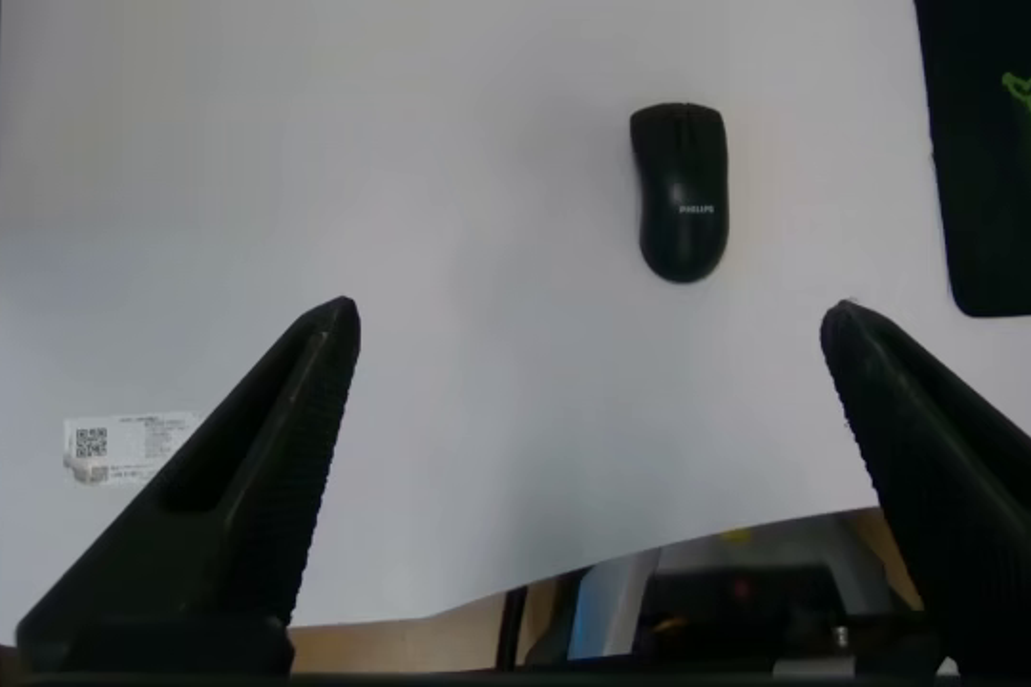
Next: overall length of the mouse. I need it in millimetres. A rough figure will do. -> Approximately 110 mm.
How wide must the gripper open to fit around the mouse? I need it in millimetres. A rough figure will do. -> Approximately 50 mm.
In this picture, how far from the camera is the mouse? I need it in millimetres. A rough figure will do. -> Approximately 364 mm.
how far away is the white label from the camera in this shot
I need it in millimetres. A rough figure will do. -> Approximately 349 mm.
